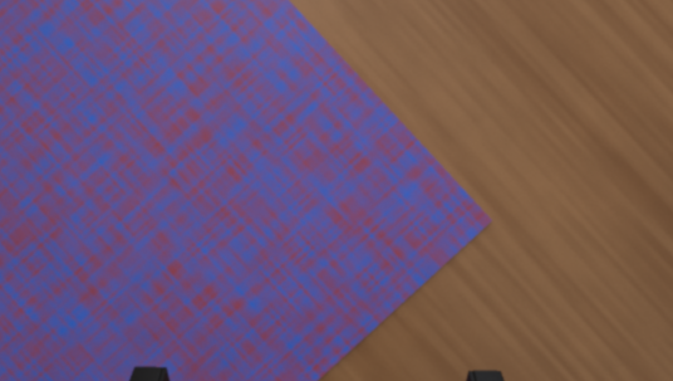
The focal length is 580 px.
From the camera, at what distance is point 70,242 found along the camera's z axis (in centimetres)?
20.7

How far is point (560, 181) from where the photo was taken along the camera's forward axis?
0.21 meters

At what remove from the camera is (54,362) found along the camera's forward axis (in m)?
0.20

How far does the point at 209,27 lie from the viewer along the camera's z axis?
21.5 cm

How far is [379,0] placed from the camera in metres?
0.22

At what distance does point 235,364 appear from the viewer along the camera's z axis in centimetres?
20.4

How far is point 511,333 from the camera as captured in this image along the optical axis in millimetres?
208

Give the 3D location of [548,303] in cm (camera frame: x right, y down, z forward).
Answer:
(7.6, 4.1, 20.9)

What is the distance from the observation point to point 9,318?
0.20 meters

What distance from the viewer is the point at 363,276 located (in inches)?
8.19

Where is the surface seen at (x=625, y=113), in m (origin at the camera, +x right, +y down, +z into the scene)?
(0.105, -0.027, 0.216)
